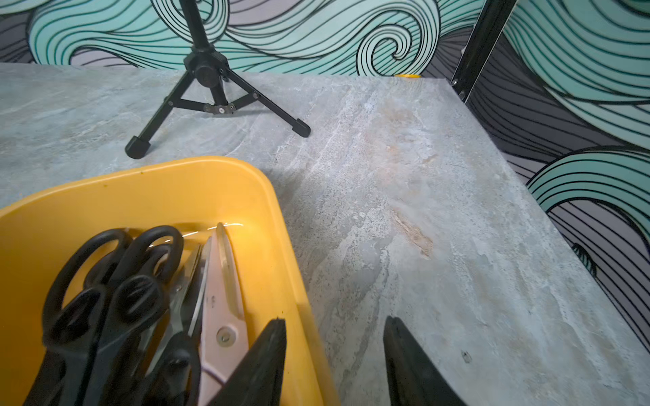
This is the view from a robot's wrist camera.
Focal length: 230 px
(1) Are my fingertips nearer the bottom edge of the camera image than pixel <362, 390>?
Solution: no
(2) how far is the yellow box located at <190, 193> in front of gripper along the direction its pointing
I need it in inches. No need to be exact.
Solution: 3 in
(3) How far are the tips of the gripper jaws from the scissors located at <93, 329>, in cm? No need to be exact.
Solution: 13 cm
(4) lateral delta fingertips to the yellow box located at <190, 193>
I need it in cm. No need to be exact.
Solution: 10 cm left
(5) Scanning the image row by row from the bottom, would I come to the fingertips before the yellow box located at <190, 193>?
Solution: yes
